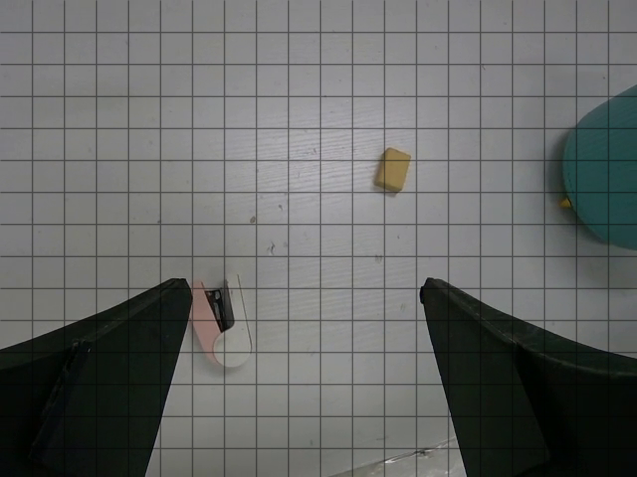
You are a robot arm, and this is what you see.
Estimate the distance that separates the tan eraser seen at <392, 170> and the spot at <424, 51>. ~13.0 centimetres.
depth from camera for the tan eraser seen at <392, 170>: ~32.9 centimetres.
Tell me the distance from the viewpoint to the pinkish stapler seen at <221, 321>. ~27.4 centimetres.
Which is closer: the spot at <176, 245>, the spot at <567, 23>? The spot at <176, 245>.
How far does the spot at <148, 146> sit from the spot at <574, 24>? ~44.5 centimetres.
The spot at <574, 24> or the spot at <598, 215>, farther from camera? The spot at <574, 24>.
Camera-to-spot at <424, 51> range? ~36.4 centimetres.
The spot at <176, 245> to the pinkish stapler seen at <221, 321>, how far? ~6.9 centimetres.
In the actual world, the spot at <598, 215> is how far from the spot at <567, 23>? ~22.1 centimetres.
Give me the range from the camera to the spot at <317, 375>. ~30.5 centimetres.
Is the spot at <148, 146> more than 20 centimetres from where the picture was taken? Yes.
